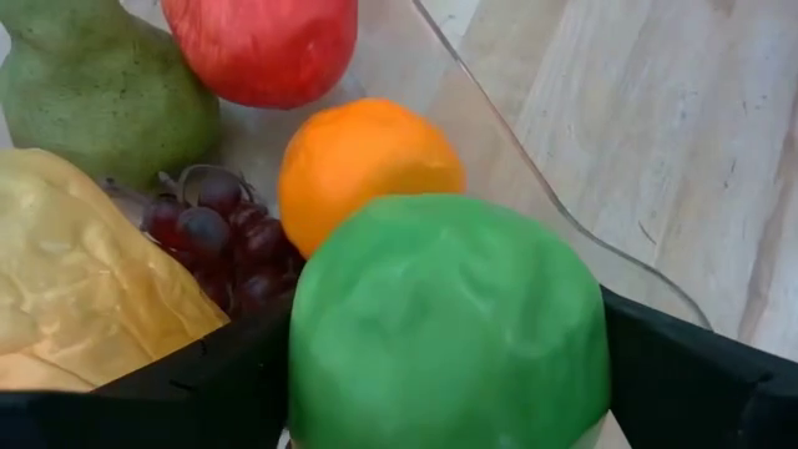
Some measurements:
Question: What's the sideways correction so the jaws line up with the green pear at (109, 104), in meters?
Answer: 0.117 m left, roughly.

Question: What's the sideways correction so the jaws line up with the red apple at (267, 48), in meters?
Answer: 0.058 m left, roughly.

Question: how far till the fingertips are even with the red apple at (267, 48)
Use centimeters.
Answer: 5.8 cm or so.

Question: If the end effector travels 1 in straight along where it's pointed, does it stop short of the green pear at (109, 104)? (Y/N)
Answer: Y

